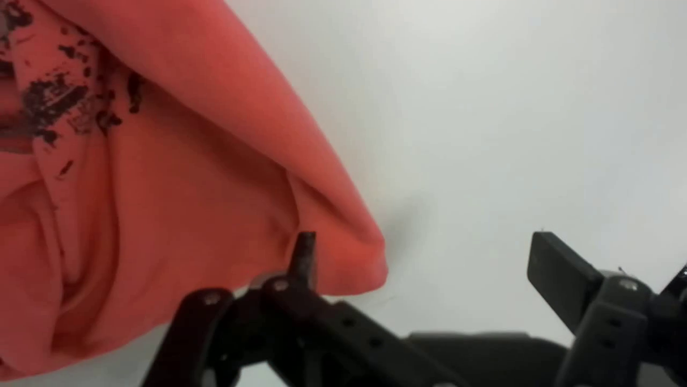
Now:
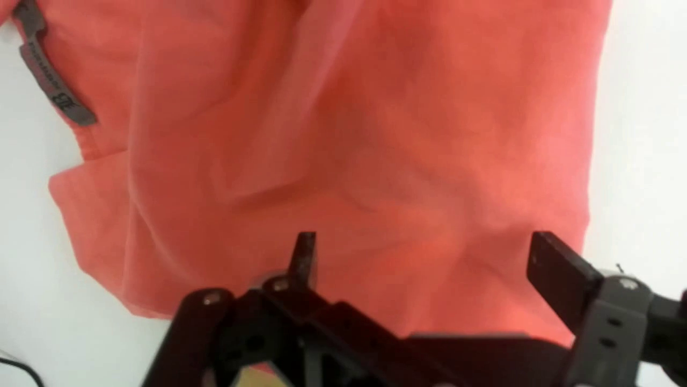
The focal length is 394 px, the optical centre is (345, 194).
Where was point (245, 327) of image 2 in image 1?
on the gripper
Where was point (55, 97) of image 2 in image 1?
out of view
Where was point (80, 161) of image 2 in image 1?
out of view
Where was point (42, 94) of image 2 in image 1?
out of view
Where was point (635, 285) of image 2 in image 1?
on the gripper
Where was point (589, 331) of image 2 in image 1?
on the gripper
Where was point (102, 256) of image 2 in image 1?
out of view
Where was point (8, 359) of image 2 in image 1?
out of view
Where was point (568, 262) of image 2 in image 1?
on the gripper
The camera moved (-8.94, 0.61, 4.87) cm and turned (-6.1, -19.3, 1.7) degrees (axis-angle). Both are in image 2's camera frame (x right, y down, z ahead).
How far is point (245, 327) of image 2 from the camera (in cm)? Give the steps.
In image 1: it moves with the camera, so can't triangulate
Depth ≈ 11.1 cm
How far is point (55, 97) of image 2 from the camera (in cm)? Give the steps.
In image 1: out of view, so can't triangulate
Depth ≈ 19.9 cm
